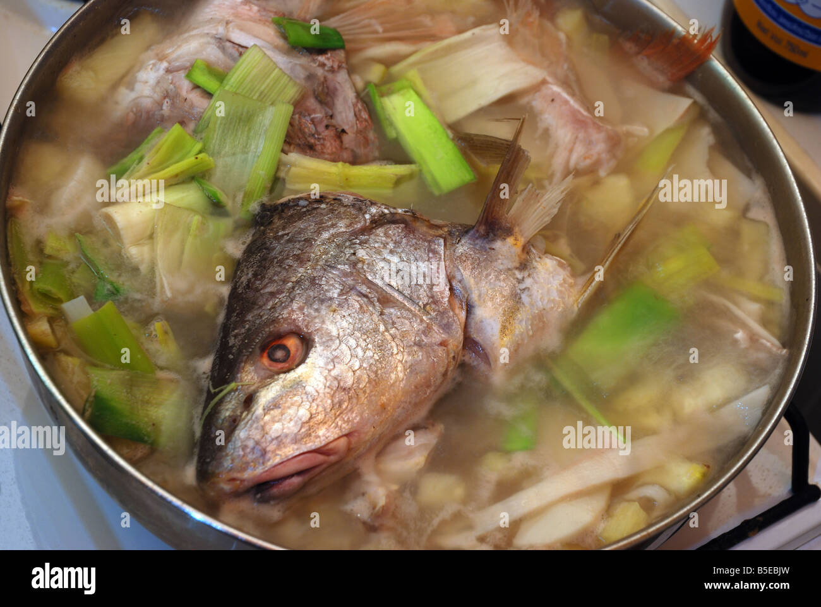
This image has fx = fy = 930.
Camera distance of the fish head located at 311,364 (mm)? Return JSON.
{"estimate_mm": 311}
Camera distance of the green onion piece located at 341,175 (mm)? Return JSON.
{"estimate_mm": 385}
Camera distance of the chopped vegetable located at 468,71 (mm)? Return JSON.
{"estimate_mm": 429}
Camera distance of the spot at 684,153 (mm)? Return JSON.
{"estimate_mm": 427}
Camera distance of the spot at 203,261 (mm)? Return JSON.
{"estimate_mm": 361}
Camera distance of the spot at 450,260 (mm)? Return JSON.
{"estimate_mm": 351}
